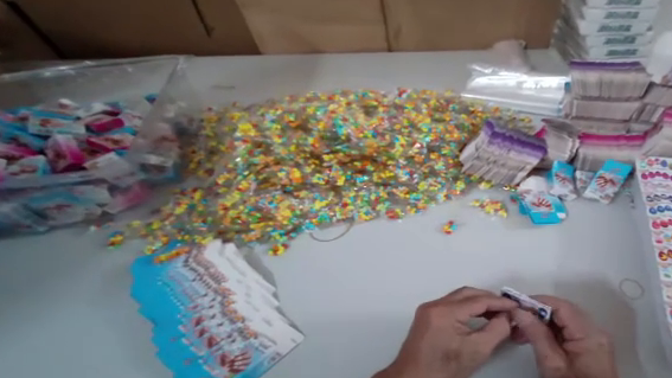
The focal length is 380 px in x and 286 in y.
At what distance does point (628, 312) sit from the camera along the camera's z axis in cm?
33.9

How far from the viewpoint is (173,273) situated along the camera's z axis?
0.535 m

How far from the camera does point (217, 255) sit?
1.792 feet

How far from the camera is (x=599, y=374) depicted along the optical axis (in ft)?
0.803

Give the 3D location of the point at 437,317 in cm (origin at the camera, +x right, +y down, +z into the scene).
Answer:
(8.6, 14.5, 30.5)

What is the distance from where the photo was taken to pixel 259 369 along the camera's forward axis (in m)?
0.413

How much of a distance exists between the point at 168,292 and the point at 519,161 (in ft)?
1.622

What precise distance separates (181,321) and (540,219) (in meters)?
0.458

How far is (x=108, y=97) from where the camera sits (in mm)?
891

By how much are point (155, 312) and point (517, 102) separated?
29.85 inches

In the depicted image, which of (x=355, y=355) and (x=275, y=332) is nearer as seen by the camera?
(x=355, y=355)

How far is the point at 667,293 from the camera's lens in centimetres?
29.7

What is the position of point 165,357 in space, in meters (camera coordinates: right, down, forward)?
(-0.162, 0.229, 0.446)

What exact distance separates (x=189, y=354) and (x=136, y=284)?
0.479 ft

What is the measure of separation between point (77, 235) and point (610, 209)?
76.2 cm

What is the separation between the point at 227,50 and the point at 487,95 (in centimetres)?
80.2

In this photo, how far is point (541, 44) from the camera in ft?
3.294

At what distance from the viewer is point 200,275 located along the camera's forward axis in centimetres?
51.9

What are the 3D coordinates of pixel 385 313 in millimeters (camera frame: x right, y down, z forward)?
(59, 190, 428)
